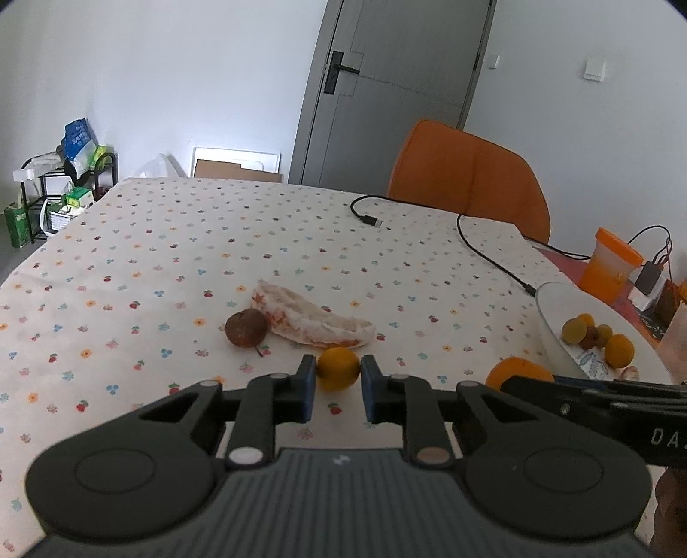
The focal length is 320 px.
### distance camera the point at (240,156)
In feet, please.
4.9ft.

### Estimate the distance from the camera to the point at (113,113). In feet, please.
3.9ft.

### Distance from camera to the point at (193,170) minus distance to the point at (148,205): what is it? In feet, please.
3.7ft.

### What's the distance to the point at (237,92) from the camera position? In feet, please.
4.3ft.

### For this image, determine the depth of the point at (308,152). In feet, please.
5.0ft.

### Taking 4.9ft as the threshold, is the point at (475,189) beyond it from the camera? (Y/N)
N.

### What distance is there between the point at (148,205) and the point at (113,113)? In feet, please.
5.1ft.

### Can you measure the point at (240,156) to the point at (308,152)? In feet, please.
1.2ft.

